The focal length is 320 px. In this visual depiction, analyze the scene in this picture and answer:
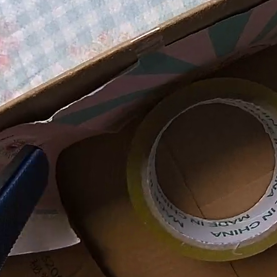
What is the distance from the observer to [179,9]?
18.4 cm

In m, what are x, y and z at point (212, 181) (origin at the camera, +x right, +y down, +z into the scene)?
(0.043, 0.027, 0.186)

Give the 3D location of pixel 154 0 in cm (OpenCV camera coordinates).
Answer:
(0.9, -8.7, 18.7)

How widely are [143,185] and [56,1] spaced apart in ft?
0.448

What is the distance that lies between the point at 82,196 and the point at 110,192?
1.9 centimetres

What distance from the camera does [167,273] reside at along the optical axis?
197 millimetres

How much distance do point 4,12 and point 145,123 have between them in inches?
5.58

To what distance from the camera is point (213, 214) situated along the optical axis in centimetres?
18.7

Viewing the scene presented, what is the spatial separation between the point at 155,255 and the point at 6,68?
0.162 metres

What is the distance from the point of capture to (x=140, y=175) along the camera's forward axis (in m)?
0.160

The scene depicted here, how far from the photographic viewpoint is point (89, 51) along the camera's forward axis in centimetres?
19.7

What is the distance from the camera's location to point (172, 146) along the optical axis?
0.617 feet

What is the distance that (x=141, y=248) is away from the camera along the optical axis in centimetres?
19.8

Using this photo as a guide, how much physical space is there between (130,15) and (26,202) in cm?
13.6

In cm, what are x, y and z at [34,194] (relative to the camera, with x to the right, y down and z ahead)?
(-3.9, 2.2, 11.3)

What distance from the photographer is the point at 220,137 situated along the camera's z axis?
18.2cm

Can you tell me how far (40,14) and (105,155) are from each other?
0.349 feet

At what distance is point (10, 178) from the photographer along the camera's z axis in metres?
0.101
